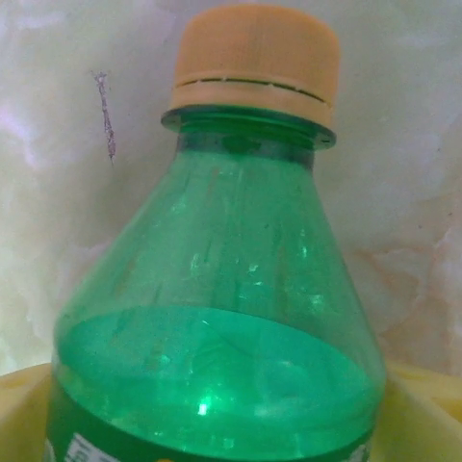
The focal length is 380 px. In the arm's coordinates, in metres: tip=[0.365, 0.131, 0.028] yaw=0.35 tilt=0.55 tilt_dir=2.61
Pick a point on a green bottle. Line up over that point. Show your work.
Green bottle: pixel (219, 328)
Going straight down, the gripper lands at: (229, 357)
Gap right in the picture: about 0.016 m, ignoring height (the point only appears left of the landing spot because of the viewpoint)
Gap up in the picture: about 0.024 m
Picture right, in the arm's axes = (cos(yaw), sin(yaw)) = (cos(0.35), sin(0.35)) = (0.939, 0.343)
Picture up, in the arm's axes = (-sin(yaw), cos(yaw)) = (-0.343, 0.939)
Move = gap right * picture right + gap up * picture up = 0.016 * (0.939, 0.343) + 0.024 * (-0.343, 0.939) = (0.007, 0.028) m
Target = tip + move = (0.365, 0.131) + (0.007, 0.028) = (0.372, 0.159) m
Distance to move = sqrt(0.007^2 + 0.028^2) = 0.029 m
Lined up before moving (within 0.02 m)? 0.029 >= 0.02, so no
